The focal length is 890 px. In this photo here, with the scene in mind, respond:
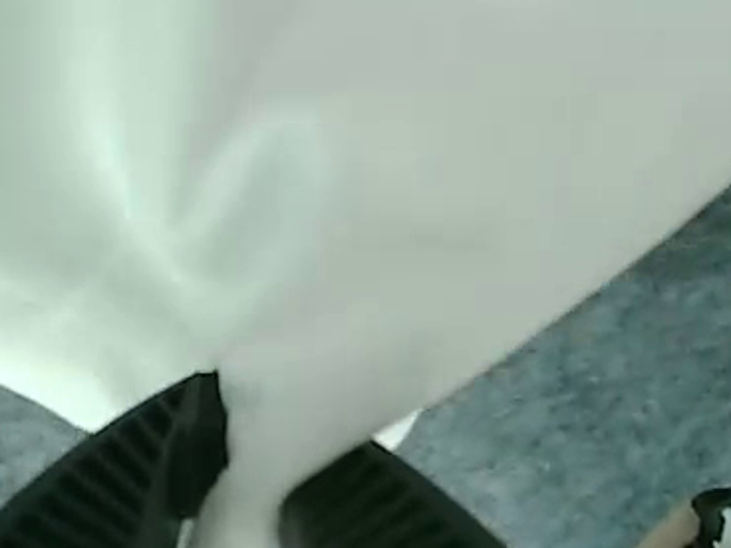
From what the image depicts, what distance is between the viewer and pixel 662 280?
17.2 centimetres

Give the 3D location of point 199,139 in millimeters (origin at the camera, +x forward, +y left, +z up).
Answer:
(114, 21, 17)

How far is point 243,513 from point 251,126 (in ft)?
0.174

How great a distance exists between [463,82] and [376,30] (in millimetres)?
15

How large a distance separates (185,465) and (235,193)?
0.118 ft

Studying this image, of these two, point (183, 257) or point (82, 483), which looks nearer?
point (82, 483)

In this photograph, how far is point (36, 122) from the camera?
0.111m

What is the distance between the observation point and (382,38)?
0.383 ft

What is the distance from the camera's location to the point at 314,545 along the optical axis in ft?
0.346

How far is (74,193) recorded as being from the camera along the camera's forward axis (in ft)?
0.378

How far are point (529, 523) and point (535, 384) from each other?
1.77 inches

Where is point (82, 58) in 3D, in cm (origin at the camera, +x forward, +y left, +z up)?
(10.8, 3.5, 2.7)

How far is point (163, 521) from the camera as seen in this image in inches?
4.14

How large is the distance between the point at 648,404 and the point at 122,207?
0.126m

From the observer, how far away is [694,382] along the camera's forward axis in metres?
0.196

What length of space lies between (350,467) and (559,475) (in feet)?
0.323

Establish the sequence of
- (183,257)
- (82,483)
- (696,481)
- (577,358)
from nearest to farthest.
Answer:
(82,483) < (183,257) < (577,358) < (696,481)

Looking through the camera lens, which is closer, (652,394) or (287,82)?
(287,82)

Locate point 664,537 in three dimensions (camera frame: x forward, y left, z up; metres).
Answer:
(0.233, -0.074, -0.065)

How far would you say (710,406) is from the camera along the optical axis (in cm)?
20.3

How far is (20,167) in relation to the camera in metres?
0.114

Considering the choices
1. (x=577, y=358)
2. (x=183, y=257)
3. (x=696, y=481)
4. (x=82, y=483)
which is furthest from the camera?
(x=696, y=481)
